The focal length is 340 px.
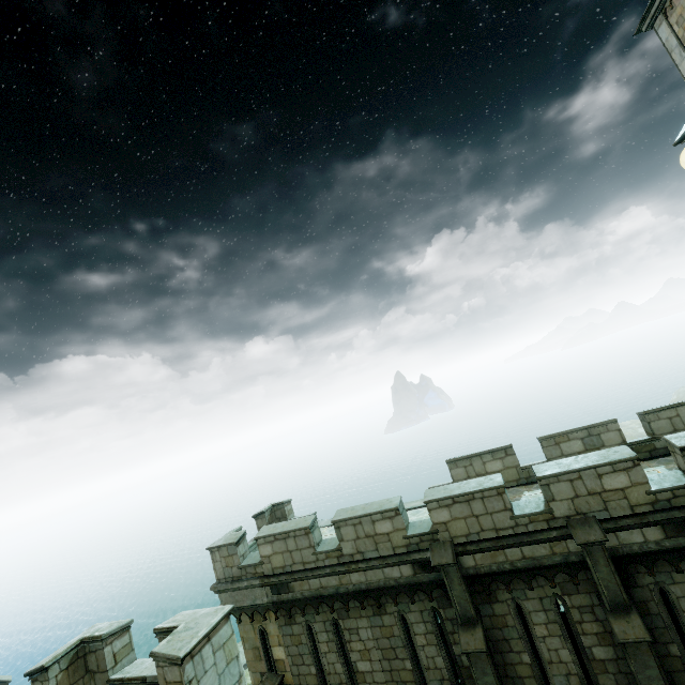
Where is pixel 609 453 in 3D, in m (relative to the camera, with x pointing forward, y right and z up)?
(8.46, 6.60, -2.74)

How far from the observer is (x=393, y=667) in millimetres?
9961

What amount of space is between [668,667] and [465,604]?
14.4 ft

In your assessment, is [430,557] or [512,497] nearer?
[430,557]

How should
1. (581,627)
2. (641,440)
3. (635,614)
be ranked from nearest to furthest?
(635,614) → (581,627) → (641,440)

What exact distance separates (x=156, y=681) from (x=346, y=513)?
5720mm

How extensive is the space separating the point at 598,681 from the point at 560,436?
6.07m

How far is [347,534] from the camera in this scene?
10.4m

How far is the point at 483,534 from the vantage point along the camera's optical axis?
9.09 metres

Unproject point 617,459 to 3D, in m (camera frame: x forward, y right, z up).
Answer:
(8.12, 6.51, -2.78)

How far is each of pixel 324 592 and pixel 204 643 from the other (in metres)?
5.64

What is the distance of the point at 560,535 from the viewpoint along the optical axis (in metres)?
8.35

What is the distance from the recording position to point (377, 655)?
1015cm

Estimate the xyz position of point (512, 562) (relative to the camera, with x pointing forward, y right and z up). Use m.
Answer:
(8.82, 4.37, -5.66)

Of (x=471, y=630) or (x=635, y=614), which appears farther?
(x=471, y=630)

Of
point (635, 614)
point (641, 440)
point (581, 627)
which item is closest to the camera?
point (635, 614)

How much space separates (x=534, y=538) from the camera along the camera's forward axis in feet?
28.0

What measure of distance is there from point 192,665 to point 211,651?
415mm

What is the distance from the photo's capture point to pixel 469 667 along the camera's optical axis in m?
9.25

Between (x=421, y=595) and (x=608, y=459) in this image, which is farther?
(x=421, y=595)

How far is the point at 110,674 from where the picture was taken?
6801mm

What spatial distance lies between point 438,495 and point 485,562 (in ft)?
6.38

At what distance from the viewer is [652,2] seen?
50.4ft
